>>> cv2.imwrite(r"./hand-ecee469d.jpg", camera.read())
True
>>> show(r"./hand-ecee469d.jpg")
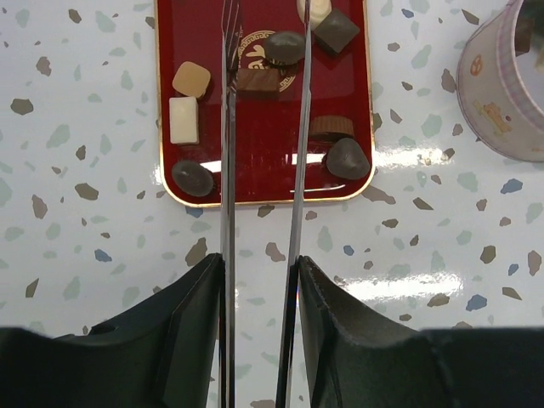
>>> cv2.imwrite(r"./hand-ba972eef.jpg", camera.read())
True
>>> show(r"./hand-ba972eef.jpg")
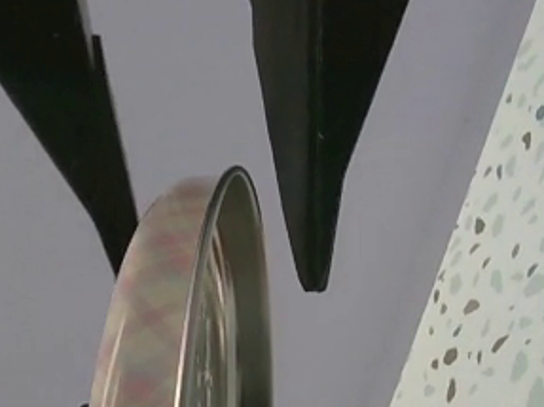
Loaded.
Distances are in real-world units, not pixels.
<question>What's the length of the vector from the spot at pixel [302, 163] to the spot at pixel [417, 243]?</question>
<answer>Straight line: 21.0 inches.</answer>
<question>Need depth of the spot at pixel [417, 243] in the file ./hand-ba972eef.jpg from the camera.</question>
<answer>Roughly 26.9 inches.</answer>
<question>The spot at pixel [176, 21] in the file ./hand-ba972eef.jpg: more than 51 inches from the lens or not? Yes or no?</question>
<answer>no</answer>
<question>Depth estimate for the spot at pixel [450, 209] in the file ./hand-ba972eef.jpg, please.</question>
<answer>It's about 26.8 inches away.</answer>
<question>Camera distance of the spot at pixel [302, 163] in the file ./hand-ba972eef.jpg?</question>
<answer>It's 6.6 inches away.</answer>
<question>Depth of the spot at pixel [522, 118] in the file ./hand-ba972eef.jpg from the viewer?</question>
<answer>I'd say 24.7 inches.</answer>
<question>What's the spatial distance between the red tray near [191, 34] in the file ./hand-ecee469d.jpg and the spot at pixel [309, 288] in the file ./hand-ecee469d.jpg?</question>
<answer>Close to 10.2 inches.</answer>
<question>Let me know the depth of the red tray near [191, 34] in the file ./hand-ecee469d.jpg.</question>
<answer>10.9 inches from the camera.</answer>
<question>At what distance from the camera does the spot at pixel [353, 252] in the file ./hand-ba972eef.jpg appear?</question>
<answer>I'd say 26.3 inches.</answer>
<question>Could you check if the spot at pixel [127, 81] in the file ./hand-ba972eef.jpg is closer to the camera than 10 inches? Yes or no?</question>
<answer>no</answer>
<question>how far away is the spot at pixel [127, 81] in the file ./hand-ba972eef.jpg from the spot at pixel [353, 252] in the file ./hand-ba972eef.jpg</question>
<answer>9.6 inches</answer>
